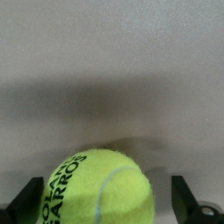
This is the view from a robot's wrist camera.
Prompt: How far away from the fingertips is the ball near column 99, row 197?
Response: 50 mm

